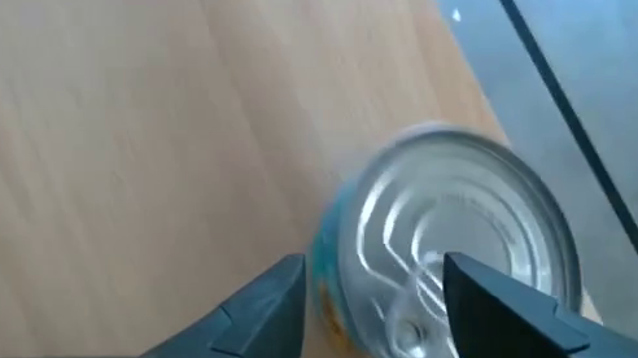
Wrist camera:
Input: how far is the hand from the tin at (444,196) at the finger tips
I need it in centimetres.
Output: 3.3 cm
